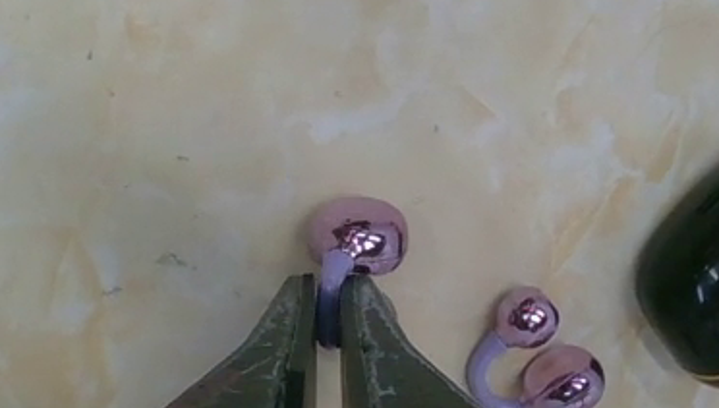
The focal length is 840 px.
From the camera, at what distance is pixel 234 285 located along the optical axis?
15.4 cm

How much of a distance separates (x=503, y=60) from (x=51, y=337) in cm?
10.0

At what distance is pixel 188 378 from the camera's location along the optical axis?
0.506ft

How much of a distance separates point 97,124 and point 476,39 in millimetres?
74

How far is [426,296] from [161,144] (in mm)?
63

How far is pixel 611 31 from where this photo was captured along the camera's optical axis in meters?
0.178

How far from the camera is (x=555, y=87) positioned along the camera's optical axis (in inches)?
6.90

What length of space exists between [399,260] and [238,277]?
3.1 centimetres

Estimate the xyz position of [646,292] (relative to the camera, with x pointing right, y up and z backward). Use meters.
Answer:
(0.065, -0.020, -0.190)

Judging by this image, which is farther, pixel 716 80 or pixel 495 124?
pixel 716 80

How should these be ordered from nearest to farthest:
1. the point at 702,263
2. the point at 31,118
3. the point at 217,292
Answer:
the point at 31,118
the point at 217,292
the point at 702,263

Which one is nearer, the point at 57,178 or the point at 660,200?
the point at 57,178

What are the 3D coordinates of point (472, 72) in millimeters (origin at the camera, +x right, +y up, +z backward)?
(22, 26, -166)

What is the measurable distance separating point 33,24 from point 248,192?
46 mm

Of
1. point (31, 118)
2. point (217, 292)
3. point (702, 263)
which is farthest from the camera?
point (702, 263)

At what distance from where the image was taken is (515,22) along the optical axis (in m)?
0.167

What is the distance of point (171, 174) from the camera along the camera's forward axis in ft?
0.474

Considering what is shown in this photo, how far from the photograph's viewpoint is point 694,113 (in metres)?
0.193

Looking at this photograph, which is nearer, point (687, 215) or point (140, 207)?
point (140, 207)

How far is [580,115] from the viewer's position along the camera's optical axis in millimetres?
180

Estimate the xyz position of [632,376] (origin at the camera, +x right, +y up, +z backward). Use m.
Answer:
(0.066, -0.042, -0.203)

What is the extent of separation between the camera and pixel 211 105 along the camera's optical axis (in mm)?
145
